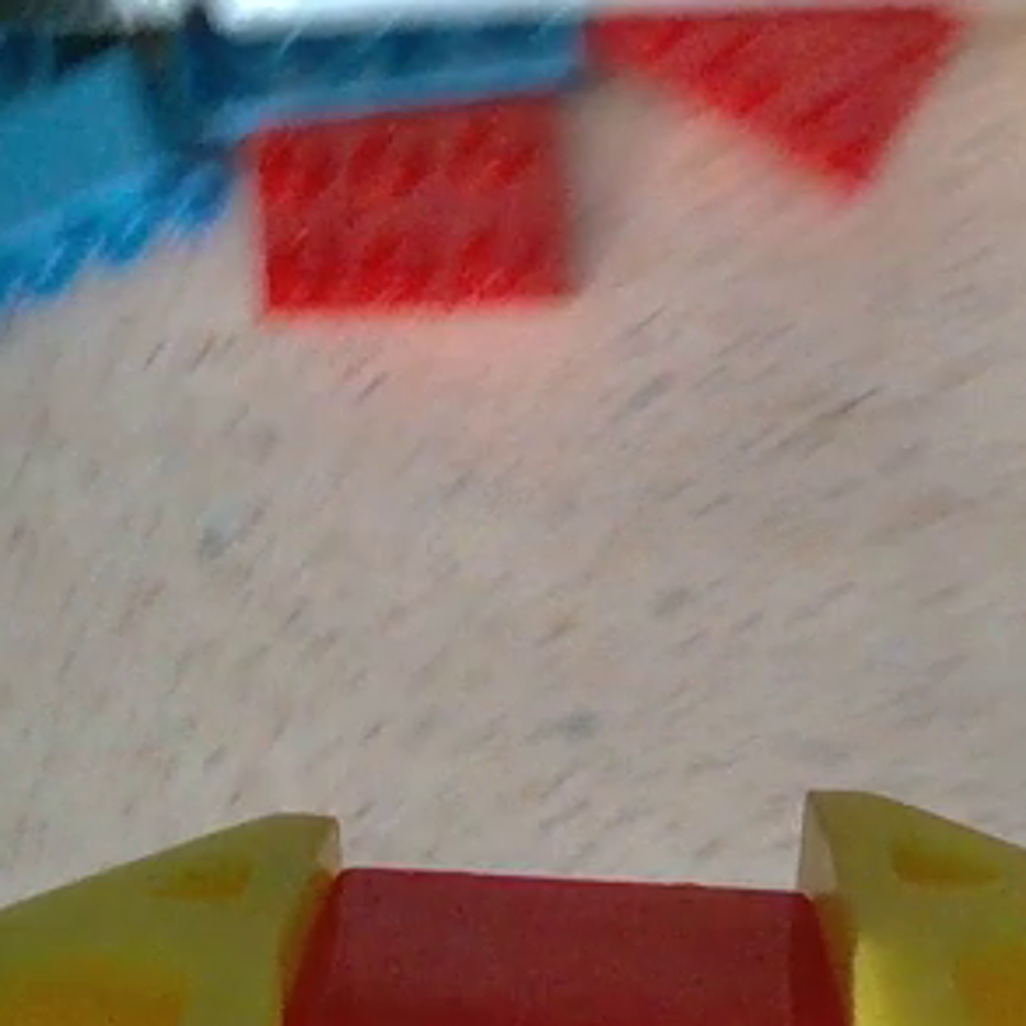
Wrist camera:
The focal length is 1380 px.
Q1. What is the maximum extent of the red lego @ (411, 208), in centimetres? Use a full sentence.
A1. Taking its longest dimension, the red lego @ (411, 208) measures about 4.9 cm.

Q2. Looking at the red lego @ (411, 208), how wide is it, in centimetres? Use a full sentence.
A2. Edge to edge, the red lego @ (411, 208) spans 2.9 cm.

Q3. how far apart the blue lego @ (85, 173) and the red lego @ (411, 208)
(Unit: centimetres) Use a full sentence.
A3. The blue lego @ (85, 173) and the red lego @ (411, 208) sit about 5.0 cm from each other.

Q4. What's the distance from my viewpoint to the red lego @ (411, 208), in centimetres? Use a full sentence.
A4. From the look of it, the red lego @ (411, 208) is 21.1 cm from the camera.

